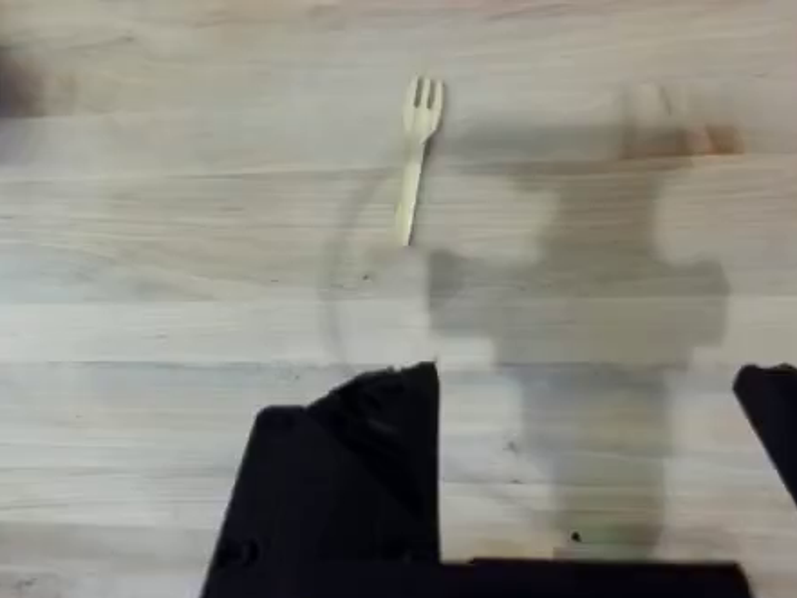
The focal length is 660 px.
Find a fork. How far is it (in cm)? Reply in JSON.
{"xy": [427, 89], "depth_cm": 43.8}
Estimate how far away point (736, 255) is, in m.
0.431
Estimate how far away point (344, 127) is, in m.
0.449
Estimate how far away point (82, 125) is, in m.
0.473
